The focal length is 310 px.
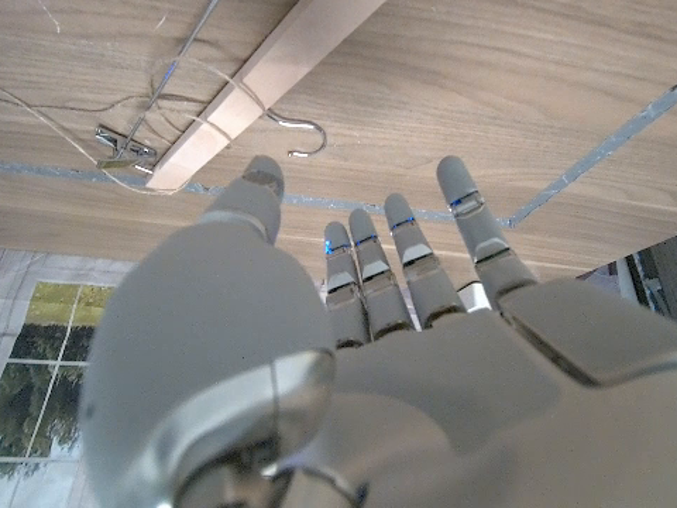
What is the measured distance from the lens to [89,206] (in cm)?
41.8

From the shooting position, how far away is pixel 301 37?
0.214 meters

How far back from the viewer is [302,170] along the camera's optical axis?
13.11 inches

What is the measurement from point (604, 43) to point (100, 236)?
2.072 ft

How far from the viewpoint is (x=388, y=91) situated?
24.6 centimetres

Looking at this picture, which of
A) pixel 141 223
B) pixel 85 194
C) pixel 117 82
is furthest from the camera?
pixel 141 223

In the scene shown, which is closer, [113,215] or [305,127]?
[305,127]

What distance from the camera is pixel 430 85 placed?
0.239 meters

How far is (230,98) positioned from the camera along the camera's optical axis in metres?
0.256

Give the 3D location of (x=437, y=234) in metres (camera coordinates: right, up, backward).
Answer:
(0.139, 0.024, -0.444)

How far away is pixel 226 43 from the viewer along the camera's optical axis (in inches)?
8.60

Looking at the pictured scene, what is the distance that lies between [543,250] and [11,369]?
2.803ft

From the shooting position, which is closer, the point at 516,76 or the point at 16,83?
the point at 516,76

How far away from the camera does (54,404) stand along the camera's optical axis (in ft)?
1.610

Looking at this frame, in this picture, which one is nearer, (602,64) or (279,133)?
(602,64)

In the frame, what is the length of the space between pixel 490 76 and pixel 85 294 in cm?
67.9

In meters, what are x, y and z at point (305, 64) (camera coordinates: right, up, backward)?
(-0.024, 0.124, -0.227)

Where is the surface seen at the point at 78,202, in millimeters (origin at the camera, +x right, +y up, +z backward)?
(-341, 61, -409)

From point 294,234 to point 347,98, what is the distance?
242 mm

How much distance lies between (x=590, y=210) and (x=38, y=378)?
82.7 centimetres

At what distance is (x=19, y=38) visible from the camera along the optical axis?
0.222 meters

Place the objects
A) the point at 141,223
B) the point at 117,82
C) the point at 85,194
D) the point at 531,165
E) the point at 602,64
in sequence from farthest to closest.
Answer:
the point at 141,223
the point at 85,194
the point at 531,165
the point at 117,82
the point at 602,64
